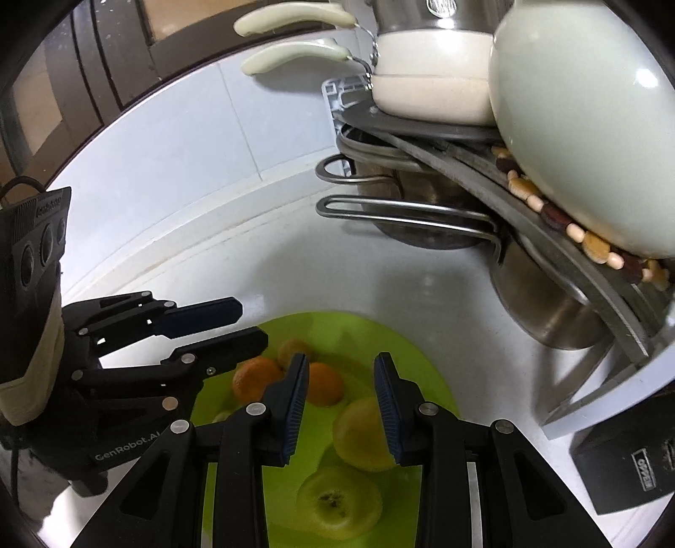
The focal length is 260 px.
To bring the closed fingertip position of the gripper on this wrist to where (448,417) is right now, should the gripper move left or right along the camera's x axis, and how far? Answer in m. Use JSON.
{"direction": "right", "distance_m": 0.033}

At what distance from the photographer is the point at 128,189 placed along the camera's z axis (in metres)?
0.266

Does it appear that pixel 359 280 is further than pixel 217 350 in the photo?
Yes

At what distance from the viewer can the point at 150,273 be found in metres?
0.341

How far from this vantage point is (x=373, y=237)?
0.292 meters

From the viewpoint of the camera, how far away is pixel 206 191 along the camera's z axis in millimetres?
327

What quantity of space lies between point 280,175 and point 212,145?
0.369ft

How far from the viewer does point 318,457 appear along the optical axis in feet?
0.495

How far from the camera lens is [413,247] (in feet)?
0.887

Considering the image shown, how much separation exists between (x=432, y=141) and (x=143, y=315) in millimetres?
218

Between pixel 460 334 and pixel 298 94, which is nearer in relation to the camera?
pixel 460 334

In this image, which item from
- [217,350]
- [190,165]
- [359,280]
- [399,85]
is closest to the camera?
[217,350]

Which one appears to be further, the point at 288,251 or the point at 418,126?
the point at 288,251

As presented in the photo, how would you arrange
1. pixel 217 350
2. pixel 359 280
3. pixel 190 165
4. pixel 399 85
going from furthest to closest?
pixel 190 165, pixel 359 280, pixel 399 85, pixel 217 350

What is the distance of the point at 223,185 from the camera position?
1.090 feet

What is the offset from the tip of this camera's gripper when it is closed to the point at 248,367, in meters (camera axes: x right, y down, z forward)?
(-0.066, 0.017, 0.037)

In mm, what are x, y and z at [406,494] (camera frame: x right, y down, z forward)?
(40, 125, 120)

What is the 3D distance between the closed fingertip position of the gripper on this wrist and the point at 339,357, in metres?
0.066

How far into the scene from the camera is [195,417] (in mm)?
169

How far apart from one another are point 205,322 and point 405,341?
0.135 meters

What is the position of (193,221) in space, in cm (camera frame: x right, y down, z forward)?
(-22.2, -10.3, 33.5)

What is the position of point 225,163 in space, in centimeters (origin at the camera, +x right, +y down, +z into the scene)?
(-16.3, -17.8, 31.1)

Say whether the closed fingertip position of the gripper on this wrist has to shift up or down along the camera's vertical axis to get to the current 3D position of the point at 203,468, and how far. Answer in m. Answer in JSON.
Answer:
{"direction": "down", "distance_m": 0.020}

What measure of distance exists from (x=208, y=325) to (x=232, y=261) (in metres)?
0.187

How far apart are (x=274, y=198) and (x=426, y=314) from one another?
0.274 metres

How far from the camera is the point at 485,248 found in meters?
0.251

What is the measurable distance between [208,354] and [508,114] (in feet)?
0.603
